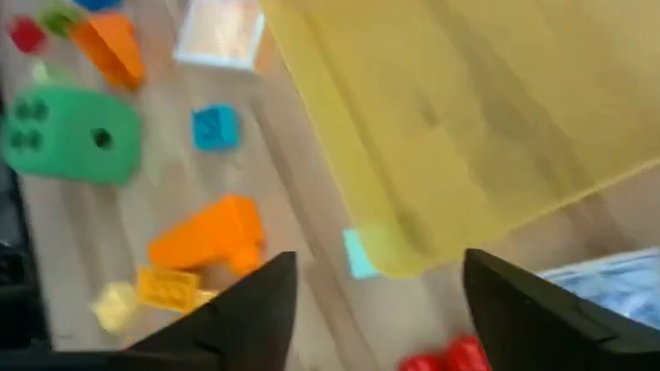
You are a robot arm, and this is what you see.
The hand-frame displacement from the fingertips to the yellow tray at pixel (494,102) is 8.6 cm right, 3.1 cm up and 17.7 cm forward.
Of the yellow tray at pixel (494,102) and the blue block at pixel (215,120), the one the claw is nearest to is the yellow tray.
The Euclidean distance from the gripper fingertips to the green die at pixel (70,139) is 34.4 cm.
